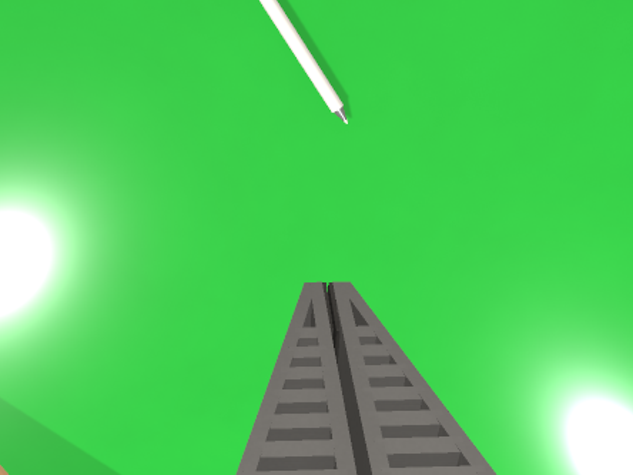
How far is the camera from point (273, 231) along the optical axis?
35.6cm

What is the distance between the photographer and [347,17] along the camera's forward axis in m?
0.306

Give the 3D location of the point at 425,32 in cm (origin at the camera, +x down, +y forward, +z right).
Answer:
(-10.2, 31.1, 5.4)

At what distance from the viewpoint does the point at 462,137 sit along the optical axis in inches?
13.24

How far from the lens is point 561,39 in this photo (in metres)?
0.316

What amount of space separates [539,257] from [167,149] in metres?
0.219

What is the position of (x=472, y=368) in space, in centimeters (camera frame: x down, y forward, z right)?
(8.1, 40.3, 9.6)

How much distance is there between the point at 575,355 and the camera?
1.317ft

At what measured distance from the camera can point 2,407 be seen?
15.90 inches

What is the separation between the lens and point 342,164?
0.340 metres

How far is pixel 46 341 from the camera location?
0.383m
